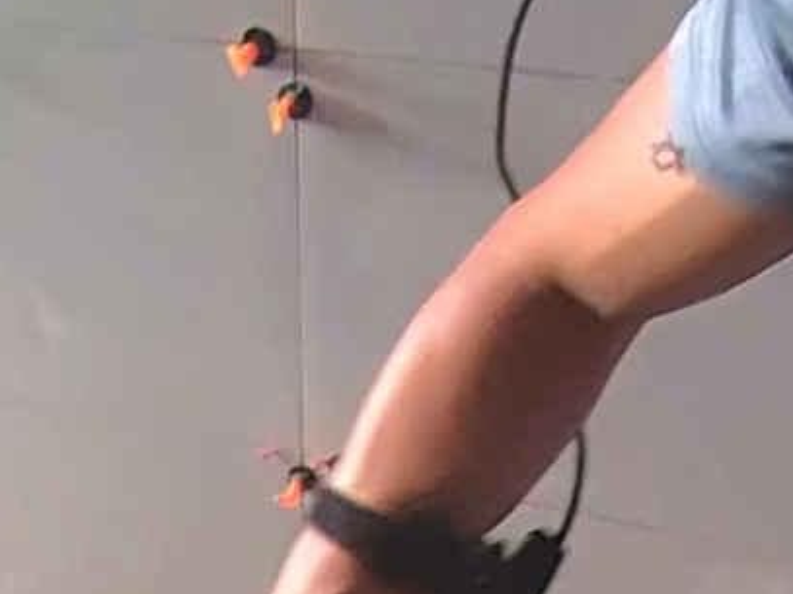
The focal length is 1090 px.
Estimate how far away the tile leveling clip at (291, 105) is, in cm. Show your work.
Edges: (282, 85), (282, 134)
Physical size ≈ 4.1 cm
Apparent size = 134 - 85 = 49 px
Distance from the camera = focal length * physical size / apparent size = 1090 * 4.1 / 49 = 91.2 cm
